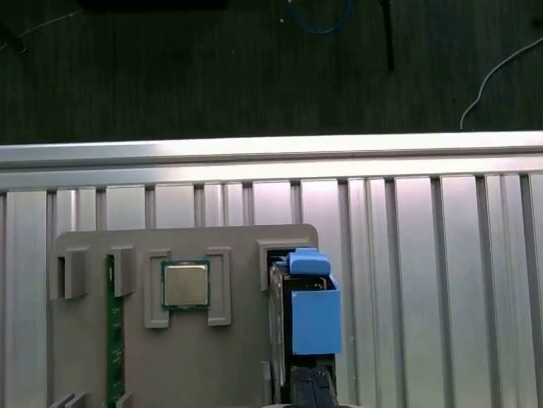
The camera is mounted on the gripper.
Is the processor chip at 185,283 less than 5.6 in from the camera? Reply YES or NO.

NO

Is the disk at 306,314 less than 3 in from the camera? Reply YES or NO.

NO

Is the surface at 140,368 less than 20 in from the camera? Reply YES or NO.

YES

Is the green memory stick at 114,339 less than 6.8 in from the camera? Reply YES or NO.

NO

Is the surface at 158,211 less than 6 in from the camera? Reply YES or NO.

NO

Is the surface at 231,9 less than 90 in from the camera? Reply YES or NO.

YES

